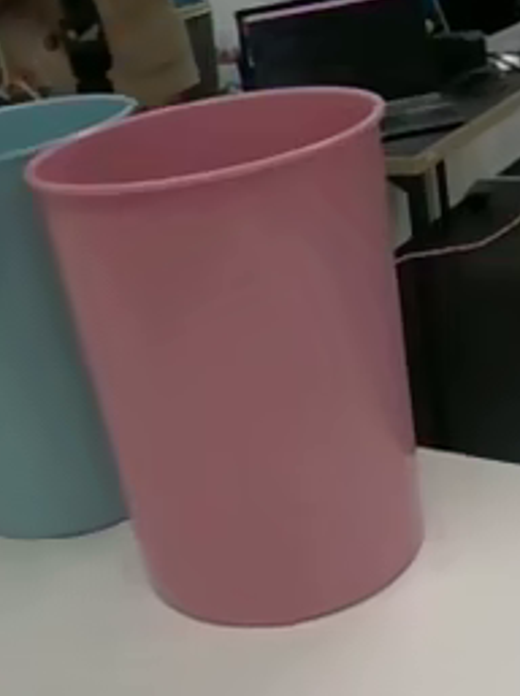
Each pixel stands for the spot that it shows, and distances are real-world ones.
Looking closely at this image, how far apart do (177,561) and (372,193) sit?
0.631 ft

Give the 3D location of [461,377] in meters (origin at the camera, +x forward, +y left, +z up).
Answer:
(2.456, -0.461, -0.069)

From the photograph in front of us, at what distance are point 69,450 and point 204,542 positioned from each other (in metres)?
0.125

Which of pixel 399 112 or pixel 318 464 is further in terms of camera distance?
pixel 399 112

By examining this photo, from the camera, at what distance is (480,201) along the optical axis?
3474 mm

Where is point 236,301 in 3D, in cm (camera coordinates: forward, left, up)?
(42.8, 0.9, 1.8)

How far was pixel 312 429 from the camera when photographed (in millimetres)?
459

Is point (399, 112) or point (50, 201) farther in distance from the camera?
point (399, 112)

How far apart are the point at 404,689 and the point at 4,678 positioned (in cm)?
18.5

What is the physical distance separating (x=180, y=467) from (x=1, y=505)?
6.67 inches

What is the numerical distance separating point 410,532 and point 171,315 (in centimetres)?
16.9

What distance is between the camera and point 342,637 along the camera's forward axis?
0.474 meters

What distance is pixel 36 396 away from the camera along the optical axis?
55.9cm

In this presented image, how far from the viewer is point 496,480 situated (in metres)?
0.578

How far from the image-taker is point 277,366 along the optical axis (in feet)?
1.453

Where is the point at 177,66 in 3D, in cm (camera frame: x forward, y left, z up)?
(162.5, 12.6, 42.7)

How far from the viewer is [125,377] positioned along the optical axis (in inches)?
18.27

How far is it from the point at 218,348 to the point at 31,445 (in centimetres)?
17.9

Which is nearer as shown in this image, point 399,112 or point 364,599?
point 364,599

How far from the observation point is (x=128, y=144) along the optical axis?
540mm

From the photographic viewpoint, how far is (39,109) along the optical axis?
24.21 inches
